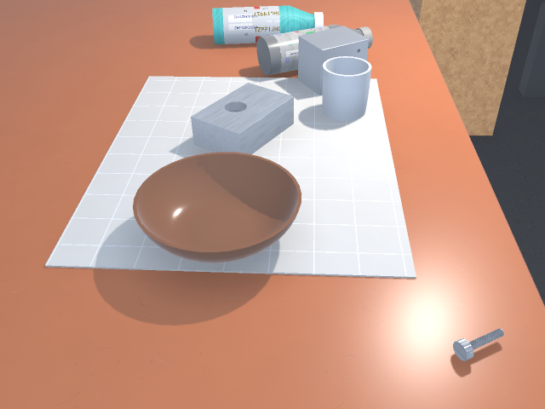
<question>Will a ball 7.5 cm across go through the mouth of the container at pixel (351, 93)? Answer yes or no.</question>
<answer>No.</answer>
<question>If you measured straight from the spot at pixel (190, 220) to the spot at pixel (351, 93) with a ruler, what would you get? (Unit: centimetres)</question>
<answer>25.0 cm.</answer>
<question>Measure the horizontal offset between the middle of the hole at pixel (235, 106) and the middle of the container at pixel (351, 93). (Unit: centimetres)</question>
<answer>13.7 cm.</answer>
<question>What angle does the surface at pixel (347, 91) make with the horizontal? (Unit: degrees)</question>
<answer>89°.</answer>
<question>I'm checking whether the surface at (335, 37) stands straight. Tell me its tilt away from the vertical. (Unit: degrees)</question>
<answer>90°.</answer>
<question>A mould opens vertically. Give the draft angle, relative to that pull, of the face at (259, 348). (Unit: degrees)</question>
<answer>90°.</answer>
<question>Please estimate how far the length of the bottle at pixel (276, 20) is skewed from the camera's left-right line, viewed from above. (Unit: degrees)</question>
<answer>4°.</answer>
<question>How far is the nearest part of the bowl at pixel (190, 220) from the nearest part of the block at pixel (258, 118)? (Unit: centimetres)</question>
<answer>4.3 cm.</answer>
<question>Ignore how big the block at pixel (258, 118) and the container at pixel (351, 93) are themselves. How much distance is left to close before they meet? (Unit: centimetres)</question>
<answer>4.1 cm.</answer>
